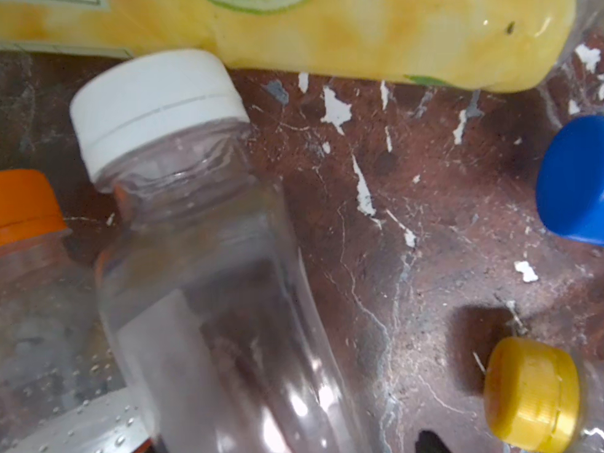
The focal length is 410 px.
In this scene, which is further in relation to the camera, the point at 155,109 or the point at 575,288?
the point at 575,288

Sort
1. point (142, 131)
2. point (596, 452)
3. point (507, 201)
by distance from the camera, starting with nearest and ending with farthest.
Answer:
point (142, 131) → point (596, 452) → point (507, 201)

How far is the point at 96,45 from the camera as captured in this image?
99 mm

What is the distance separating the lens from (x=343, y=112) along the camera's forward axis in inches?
5.37

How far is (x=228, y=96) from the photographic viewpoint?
0.095 meters

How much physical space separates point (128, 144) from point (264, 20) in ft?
0.124

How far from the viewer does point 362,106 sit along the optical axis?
5.36 inches

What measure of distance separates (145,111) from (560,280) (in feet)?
0.454

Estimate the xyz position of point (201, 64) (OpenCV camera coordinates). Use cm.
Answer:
(-2.3, -3.4, 9.2)

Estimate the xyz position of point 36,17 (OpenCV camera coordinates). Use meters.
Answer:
(-0.059, -0.043, 0.091)

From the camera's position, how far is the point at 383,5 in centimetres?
8.6

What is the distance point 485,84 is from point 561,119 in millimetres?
52

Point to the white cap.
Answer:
[161, 112]

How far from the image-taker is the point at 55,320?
0.101 meters

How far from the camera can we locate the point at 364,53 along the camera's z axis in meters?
0.096

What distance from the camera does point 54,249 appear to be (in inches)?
4.28

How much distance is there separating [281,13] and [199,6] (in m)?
0.017

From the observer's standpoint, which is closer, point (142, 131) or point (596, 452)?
point (142, 131)
